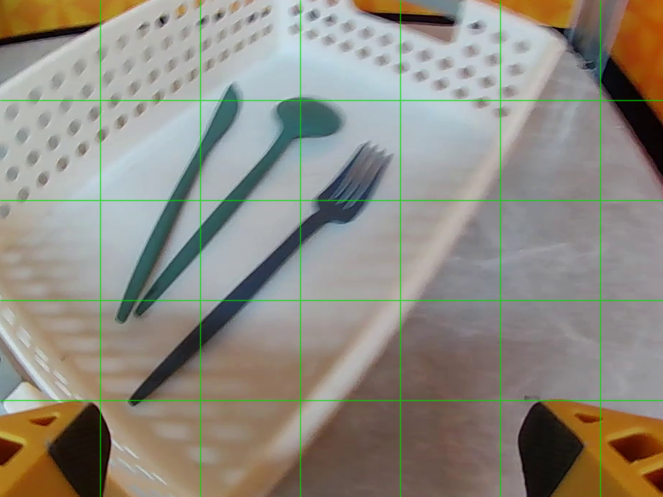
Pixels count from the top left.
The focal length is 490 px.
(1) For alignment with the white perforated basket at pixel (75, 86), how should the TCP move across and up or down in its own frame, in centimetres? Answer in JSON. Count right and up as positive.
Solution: {"right_cm": -12.4, "up_cm": 2.3}
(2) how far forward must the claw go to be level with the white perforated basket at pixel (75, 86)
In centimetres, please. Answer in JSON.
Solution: {"answer_cm": 17.2}
